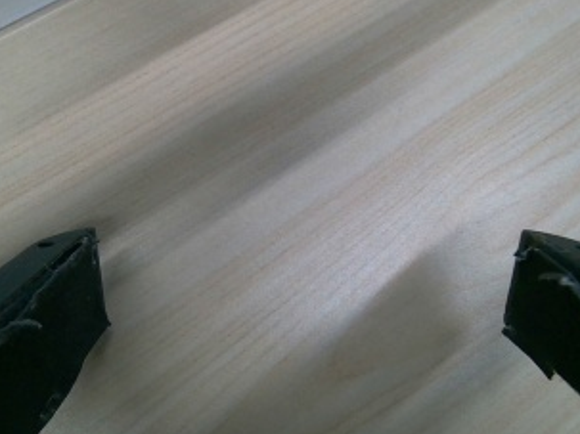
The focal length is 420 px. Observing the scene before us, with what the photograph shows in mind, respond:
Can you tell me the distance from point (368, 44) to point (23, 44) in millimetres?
92

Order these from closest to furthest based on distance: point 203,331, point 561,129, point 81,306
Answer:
point 81,306 → point 203,331 → point 561,129

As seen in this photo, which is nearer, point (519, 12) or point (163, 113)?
point (163, 113)

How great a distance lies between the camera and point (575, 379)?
0.075 metres

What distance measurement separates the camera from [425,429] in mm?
105

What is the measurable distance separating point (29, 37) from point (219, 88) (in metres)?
0.050

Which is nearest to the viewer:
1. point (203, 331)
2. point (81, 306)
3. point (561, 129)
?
point (81, 306)

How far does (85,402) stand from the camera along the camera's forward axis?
93mm

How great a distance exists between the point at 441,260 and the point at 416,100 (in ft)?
0.148

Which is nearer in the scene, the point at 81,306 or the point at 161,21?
the point at 81,306

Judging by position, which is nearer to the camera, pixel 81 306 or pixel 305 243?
pixel 81 306

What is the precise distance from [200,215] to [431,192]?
6.3 cm

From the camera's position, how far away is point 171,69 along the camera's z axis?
109mm

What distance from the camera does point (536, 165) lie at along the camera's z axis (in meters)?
0.122

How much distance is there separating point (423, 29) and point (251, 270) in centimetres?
8.5

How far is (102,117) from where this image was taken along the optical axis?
0.340 ft

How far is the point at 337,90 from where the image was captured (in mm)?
115

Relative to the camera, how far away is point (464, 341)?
111 mm

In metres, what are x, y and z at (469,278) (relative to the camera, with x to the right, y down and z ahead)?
(0.048, 0.016, 0.114)

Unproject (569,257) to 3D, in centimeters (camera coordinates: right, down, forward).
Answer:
(5.0, 0.7, 7.7)

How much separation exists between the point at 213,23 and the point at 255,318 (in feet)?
0.260

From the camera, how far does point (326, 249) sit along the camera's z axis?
10.8 cm

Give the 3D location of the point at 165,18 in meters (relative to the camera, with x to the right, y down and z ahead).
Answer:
(-0.034, -0.054, 0.110)
